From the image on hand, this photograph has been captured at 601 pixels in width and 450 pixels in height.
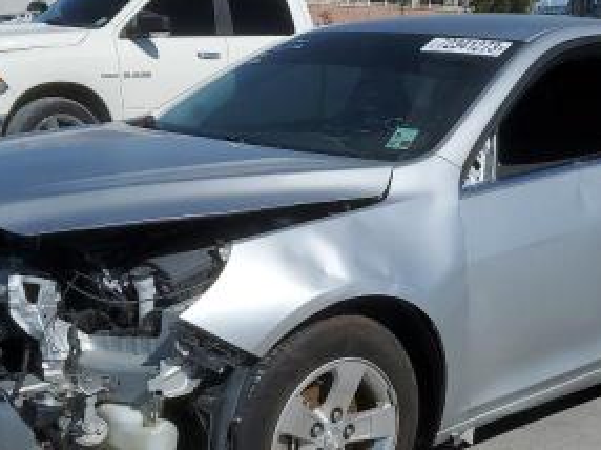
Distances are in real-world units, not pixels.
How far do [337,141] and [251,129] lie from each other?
20.2 inches

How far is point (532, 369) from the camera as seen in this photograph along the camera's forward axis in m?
3.92

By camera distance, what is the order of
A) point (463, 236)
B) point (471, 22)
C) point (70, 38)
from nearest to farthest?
point (463, 236), point (471, 22), point (70, 38)

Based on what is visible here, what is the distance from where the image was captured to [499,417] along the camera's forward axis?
389 centimetres

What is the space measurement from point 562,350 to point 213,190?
1484mm

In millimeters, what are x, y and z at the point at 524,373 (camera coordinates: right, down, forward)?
(791, 523, 3892)

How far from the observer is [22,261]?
3355mm

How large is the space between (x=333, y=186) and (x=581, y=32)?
144 centimetres

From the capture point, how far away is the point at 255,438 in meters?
3.14

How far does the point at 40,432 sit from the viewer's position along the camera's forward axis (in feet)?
10.2

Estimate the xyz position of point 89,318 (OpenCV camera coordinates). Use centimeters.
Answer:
(-60, 27, 327)

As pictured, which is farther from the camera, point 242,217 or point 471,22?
point 471,22

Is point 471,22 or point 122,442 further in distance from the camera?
point 471,22

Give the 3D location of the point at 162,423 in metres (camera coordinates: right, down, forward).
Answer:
(-0.38, 0.55, 3.10)

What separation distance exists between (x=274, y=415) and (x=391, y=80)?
1.60 metres

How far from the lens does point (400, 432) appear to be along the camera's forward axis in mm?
3536

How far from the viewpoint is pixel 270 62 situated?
16.2ft

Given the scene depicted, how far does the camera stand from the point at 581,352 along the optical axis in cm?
409

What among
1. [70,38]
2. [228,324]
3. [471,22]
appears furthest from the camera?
[70,38]

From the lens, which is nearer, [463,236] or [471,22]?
[463,236]

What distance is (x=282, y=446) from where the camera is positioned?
330 cm

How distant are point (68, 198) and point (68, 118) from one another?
6.97m

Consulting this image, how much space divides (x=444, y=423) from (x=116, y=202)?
1324 millimetres
